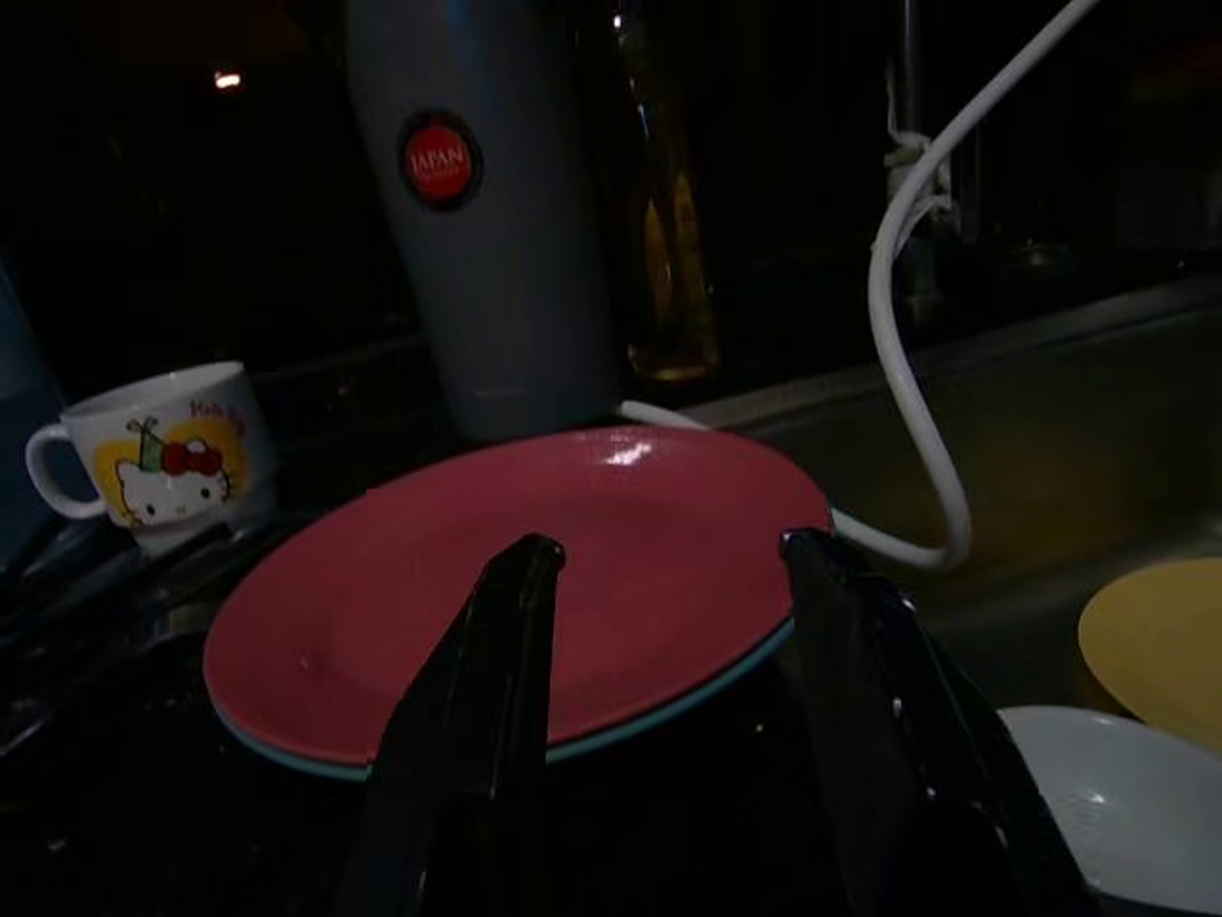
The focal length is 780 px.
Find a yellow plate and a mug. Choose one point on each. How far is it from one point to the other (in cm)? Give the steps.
Yellow plate: at (1152, 629), depth: about 50.7 cm
Mug: at (176, 449), depth: about 36.7 cm
Difference in the image plane: about 57.1 cm
Depth difference = 50.7 - 36.7 = 14.0 cm
Distance = sqrt(difference in the image plane^2 + depth difference^2) = sqrt(57.1^2 + 14.0^2) = 58.8 cm
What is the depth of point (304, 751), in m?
0.19
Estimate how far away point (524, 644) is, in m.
0.08
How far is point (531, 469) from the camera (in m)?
0.37
